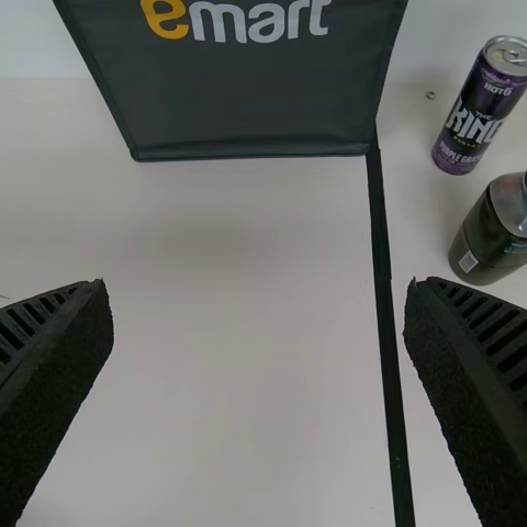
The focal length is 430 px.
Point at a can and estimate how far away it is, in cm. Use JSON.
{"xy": [482, 104], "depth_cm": 42.8}
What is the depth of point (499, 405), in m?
0.069
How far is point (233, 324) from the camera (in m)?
0.444
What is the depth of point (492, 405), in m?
0.070
